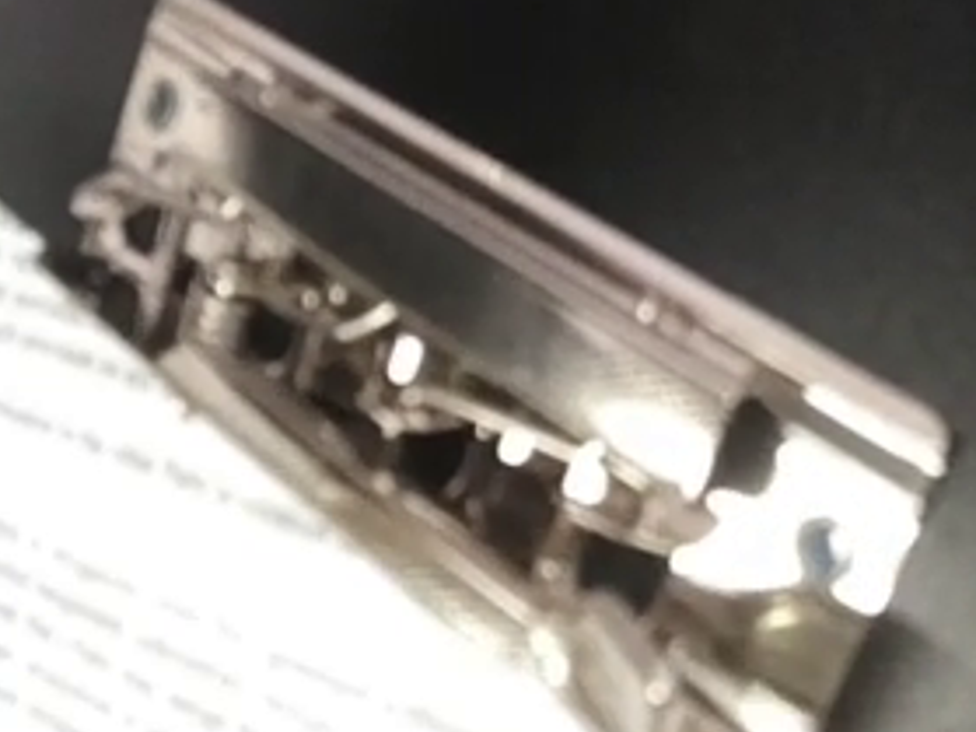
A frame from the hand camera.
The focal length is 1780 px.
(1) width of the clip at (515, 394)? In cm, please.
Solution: Around 3.3cm, I'd say.
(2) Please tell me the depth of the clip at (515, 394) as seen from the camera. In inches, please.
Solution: 5.8in, roughly.
